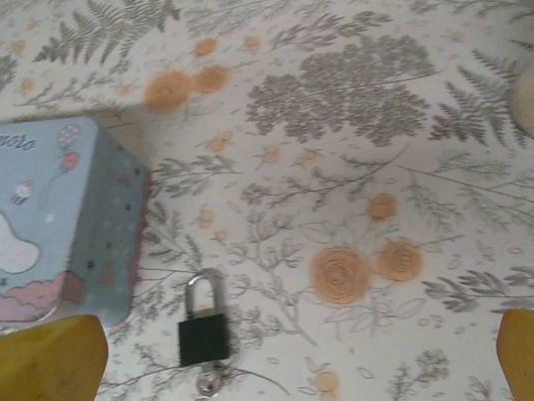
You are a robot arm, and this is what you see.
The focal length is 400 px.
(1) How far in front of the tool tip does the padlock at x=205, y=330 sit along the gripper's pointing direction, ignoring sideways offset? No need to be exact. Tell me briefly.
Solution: The padlock at x=205, y=330: 12 cm.
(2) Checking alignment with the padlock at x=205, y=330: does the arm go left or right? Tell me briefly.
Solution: Left.
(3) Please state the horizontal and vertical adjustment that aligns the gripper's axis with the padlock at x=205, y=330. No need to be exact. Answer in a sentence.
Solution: Shift 6 cm to the left and 12 cm down.
